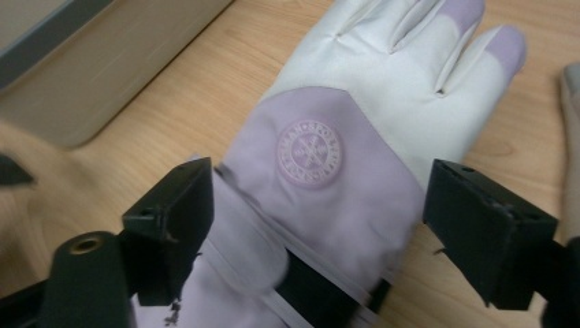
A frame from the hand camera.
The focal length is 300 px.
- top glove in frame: Y
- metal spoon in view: N
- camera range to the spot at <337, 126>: 12.9 centimetres
